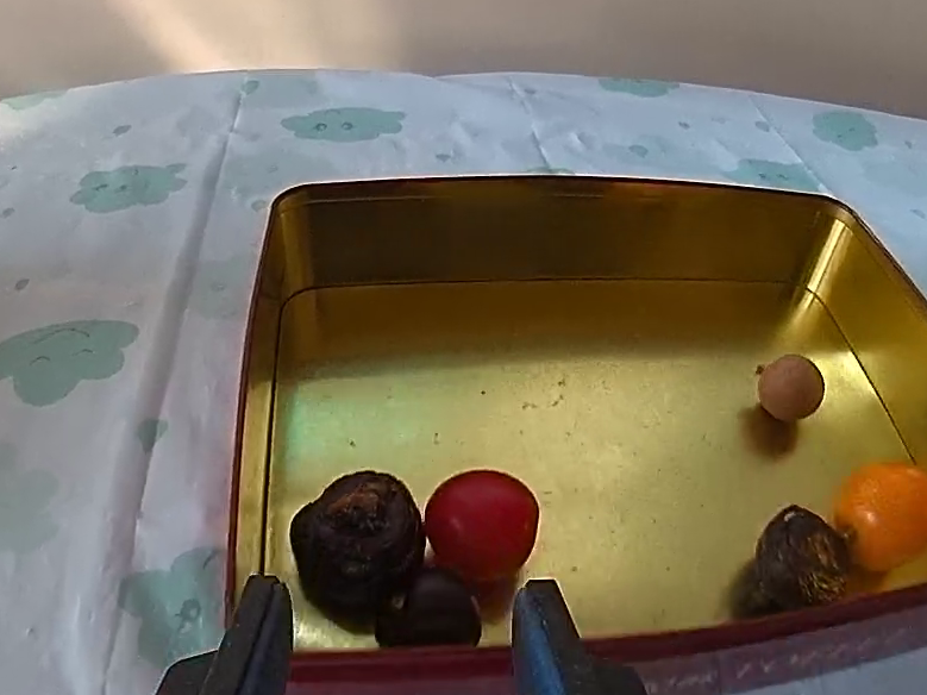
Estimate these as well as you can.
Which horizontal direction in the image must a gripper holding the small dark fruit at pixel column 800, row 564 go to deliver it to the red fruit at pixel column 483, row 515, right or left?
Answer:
left
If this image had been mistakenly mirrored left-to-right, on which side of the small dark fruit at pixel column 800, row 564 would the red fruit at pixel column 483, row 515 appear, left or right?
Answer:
right
